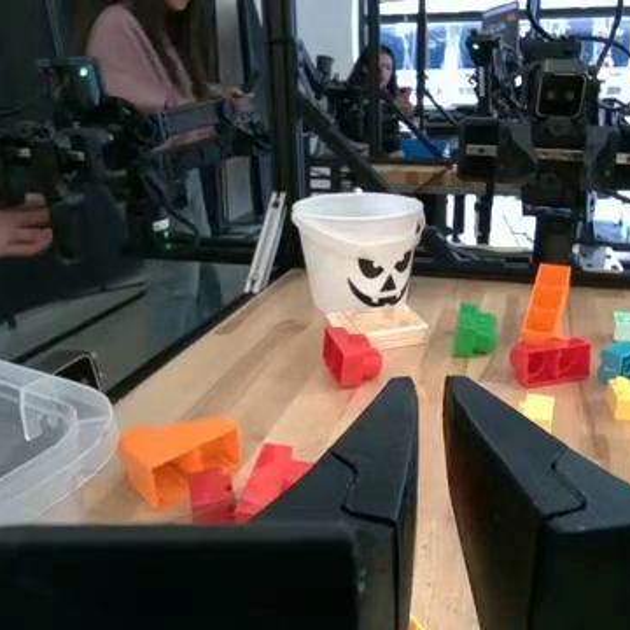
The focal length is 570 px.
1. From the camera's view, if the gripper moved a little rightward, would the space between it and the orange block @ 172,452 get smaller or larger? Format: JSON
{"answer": "larger"}
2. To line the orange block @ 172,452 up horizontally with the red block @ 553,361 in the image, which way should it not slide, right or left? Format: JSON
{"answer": "left"}
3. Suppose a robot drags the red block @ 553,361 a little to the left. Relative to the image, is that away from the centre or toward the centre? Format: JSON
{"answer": "toward the centre"}
